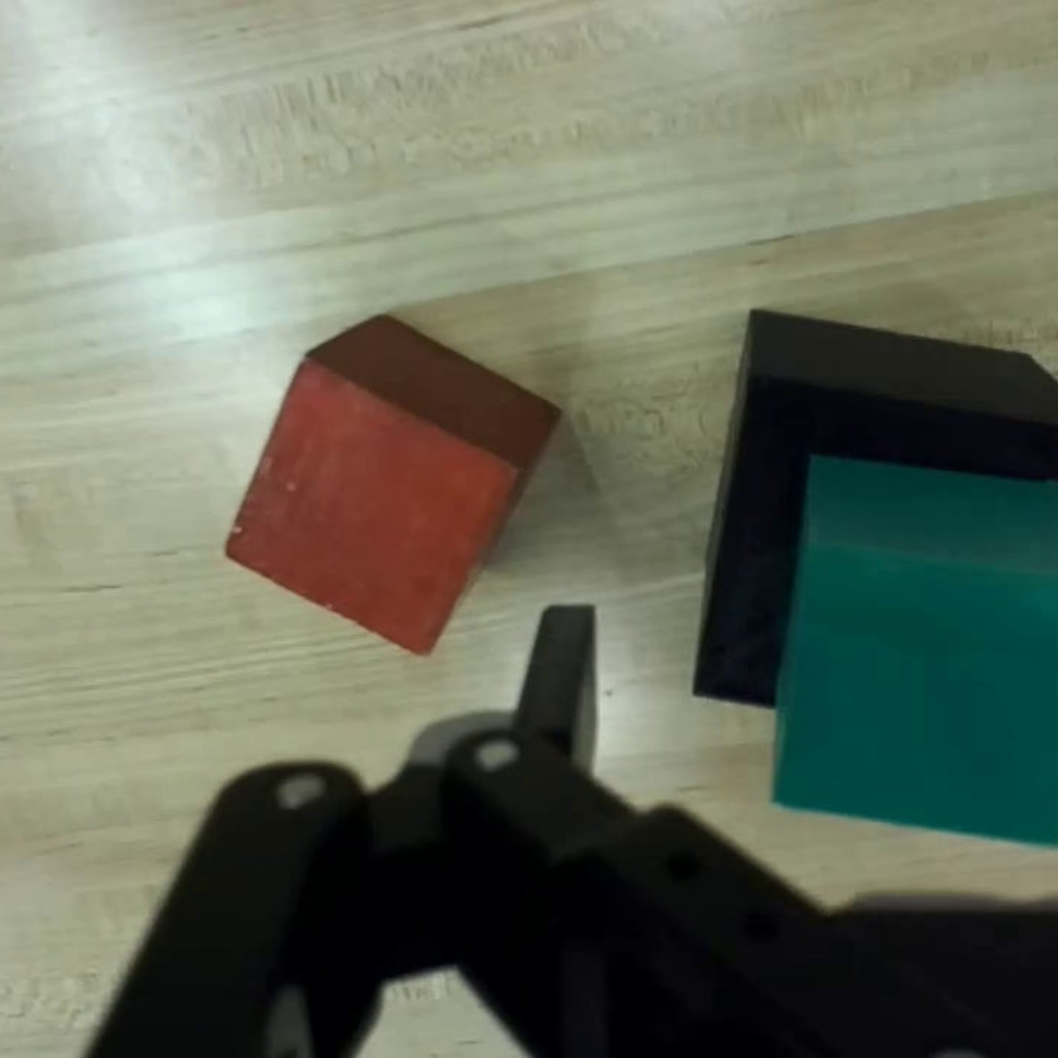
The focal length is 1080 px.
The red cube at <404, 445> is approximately 5.0 cm in width.
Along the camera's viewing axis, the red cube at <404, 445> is 22.1 cm out.
